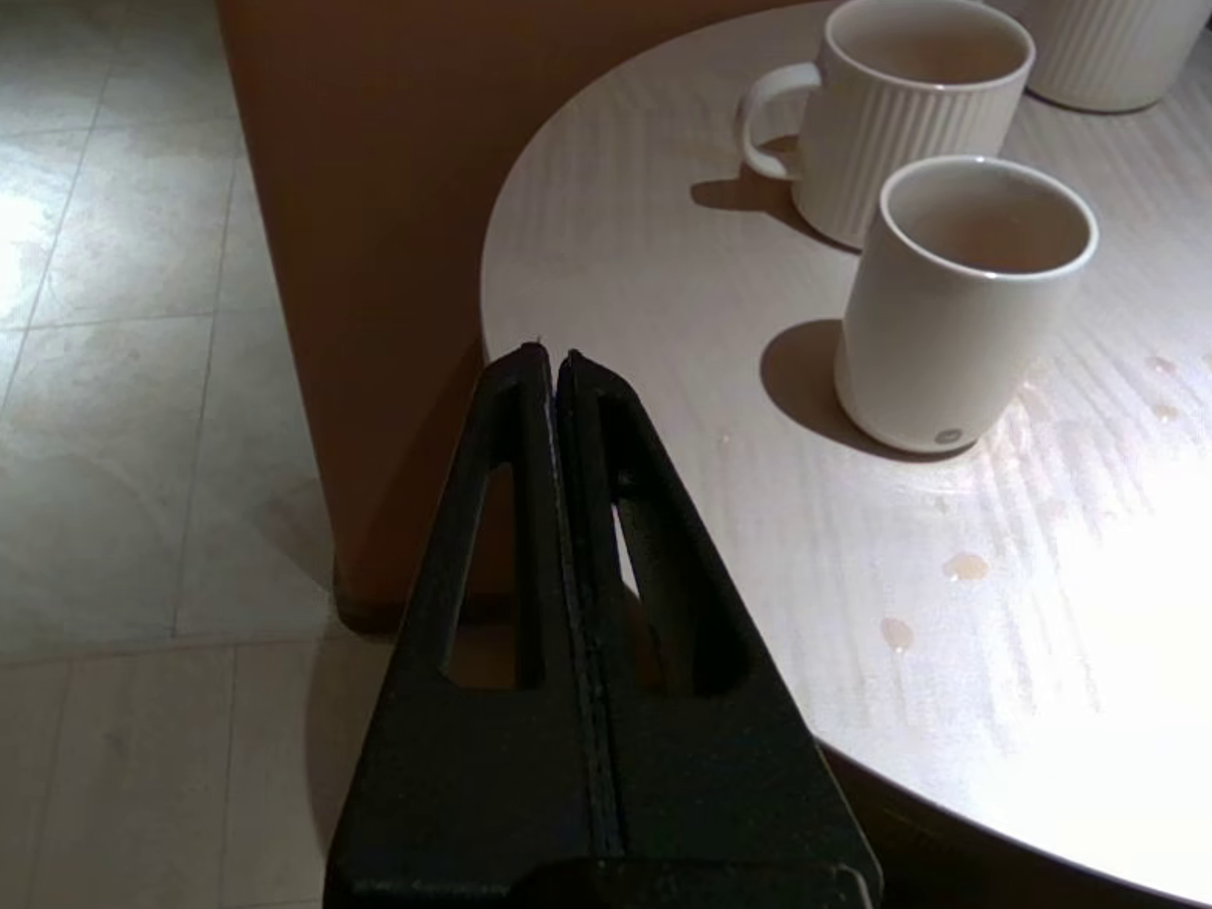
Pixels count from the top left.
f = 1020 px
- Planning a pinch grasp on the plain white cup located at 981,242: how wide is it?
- 2.8 inches
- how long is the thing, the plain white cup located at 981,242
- 4.6 inches
